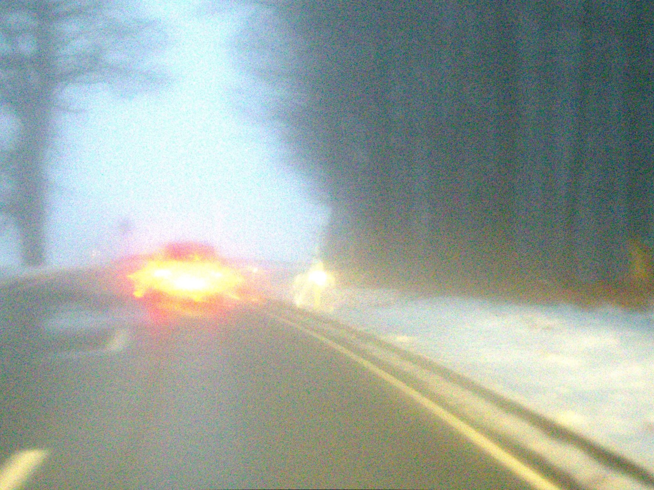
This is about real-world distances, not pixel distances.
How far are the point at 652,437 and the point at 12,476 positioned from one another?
15.7ft

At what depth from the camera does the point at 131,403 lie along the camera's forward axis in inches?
492

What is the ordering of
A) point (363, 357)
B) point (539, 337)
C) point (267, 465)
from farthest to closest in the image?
point (539, 337) > point (363, 357) > point (267, 465)

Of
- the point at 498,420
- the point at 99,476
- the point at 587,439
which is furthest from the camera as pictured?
the point at 498,420

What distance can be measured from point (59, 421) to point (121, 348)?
7.51 meters

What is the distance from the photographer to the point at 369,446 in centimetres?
1012

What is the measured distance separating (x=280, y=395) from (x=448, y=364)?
3.70 metres

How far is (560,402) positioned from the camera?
12.6 meters

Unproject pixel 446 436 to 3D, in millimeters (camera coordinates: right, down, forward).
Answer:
(926, 1477, 10869)

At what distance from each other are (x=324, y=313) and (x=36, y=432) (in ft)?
57.1

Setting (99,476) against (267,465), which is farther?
(267,465)

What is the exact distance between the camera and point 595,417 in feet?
37.8

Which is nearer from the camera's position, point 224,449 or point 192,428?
point 224,449

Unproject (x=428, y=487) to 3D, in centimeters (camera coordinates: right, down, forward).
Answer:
(62, 147, 856)

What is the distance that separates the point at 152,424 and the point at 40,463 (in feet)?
6.63

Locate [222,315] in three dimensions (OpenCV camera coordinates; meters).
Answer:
(-2.25, 1.50, 29.94)

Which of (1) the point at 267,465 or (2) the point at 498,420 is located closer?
(1) the point at 267,465

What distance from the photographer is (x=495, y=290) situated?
109ft

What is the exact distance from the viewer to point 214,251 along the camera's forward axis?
1185 inches

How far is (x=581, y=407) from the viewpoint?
12.1m

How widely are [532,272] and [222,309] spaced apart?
7783 millimetres

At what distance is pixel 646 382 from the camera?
13.4 m

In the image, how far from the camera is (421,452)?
9.96 m
